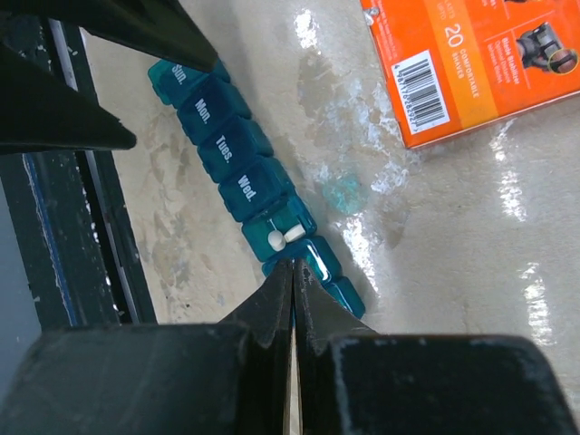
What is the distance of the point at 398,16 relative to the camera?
0.168 meters

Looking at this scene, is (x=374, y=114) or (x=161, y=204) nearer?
(x=374, y=114)

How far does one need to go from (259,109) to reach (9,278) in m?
0.331

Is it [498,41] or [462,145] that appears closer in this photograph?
[498,41]

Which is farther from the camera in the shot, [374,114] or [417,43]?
[374,114]

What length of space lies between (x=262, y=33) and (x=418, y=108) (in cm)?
11.7

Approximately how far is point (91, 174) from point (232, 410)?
0.330 meters

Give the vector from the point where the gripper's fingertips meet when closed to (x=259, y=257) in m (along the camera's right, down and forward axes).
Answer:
(-0.022, 0.004, 0.071)

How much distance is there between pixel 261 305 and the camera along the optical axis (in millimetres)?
93

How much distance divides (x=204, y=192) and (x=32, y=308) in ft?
0.806

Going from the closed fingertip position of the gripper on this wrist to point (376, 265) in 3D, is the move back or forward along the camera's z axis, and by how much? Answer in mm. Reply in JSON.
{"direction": "forward", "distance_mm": 63}

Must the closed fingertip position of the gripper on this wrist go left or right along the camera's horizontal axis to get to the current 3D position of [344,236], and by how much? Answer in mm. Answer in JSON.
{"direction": "right", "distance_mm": 31}

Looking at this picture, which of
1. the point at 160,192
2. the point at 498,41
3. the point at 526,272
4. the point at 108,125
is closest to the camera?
the point at 498,41

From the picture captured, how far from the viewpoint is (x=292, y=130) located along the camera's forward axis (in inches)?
8.82

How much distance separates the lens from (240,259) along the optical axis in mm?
253

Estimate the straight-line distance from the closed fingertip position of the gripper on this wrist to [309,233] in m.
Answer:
0.066

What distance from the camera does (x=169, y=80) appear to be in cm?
22.2

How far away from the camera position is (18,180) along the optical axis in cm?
33.7

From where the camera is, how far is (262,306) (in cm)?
9.3

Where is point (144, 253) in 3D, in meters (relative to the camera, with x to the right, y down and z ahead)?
(-0.125, 0.025, 0.292)

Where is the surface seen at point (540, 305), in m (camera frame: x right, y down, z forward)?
(0.124, 0.042, 0.180)

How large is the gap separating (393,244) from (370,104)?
8.1cm

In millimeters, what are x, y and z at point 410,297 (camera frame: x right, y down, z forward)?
(66, 43, 207)

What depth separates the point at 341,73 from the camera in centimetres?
20.7

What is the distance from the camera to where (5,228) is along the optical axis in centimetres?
35.6

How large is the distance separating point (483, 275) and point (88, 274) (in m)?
0.315

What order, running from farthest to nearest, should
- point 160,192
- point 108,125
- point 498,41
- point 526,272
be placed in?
point 160,192
point 108,125
point 526,272
point 498,41
